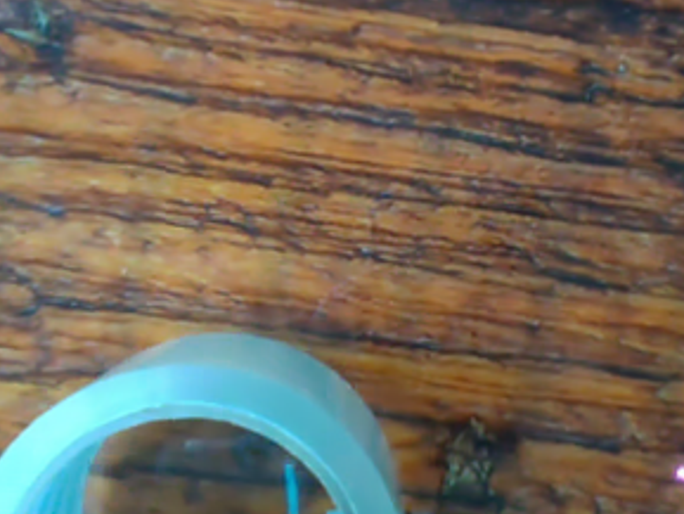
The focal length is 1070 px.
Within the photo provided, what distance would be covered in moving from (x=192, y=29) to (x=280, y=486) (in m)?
0.136

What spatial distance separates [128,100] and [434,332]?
0.367 feet

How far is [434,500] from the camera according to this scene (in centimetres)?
31.5

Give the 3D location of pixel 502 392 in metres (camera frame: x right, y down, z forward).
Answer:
(0.047, 0.040, 0.313)

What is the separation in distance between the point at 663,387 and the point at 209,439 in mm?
134

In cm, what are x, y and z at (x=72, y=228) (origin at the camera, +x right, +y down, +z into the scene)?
(-7.8, -0.8, 31.6)

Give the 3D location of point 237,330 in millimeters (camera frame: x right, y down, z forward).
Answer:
(-30, 21, 315)

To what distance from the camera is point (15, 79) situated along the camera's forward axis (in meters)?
0.315

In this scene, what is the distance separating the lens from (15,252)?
316 mm

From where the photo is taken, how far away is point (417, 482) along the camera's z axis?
1.032ft

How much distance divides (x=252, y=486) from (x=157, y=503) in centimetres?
2.8

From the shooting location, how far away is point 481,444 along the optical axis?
1.028ft

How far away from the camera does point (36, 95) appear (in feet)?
1.034

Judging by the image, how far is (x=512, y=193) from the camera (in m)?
0.311

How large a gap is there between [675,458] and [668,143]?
93mm

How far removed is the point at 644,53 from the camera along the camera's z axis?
30.9 centimetres

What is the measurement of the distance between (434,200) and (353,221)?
2.4 centimetres

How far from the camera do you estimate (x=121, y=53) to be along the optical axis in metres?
0.314
